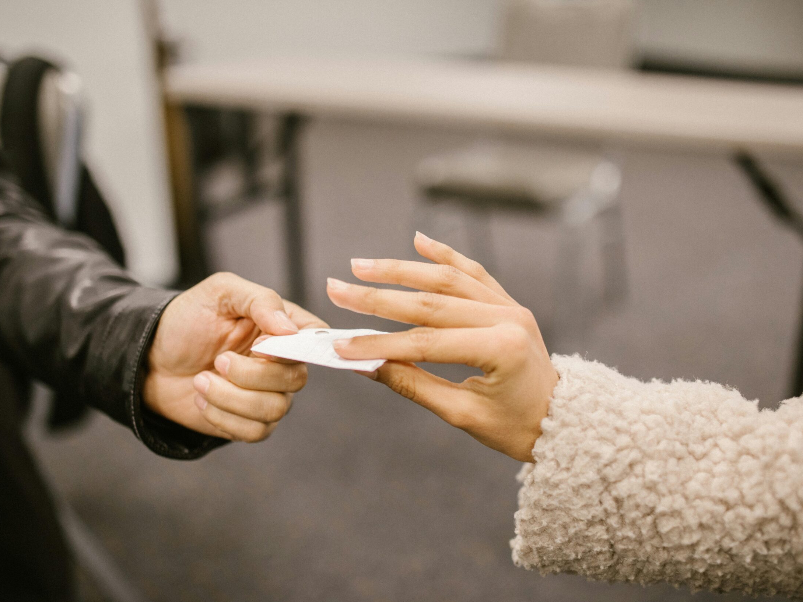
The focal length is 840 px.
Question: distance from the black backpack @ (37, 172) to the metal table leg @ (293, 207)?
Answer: Around 1.198 meters.

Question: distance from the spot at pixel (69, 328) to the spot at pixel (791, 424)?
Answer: Around 0.592 meters.

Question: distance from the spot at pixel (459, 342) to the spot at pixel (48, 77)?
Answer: Around 0.750 meters.

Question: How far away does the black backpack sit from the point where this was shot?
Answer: Around 1.050 meters.

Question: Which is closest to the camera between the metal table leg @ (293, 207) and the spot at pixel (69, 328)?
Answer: The spot at pixel (69, 328).

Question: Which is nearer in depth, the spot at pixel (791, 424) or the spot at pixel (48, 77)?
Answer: The spot at pixel (791, 424).

